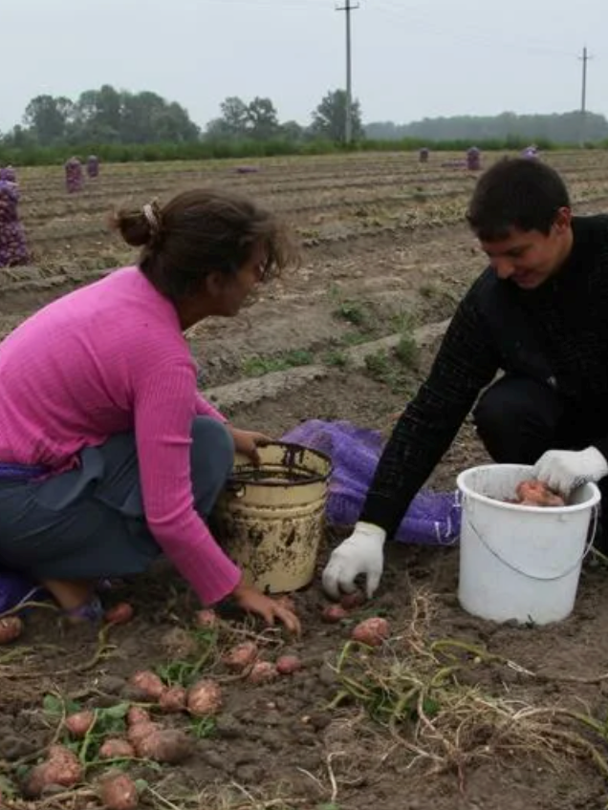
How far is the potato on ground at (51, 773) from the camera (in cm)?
237.3
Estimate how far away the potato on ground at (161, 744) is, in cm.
248.4
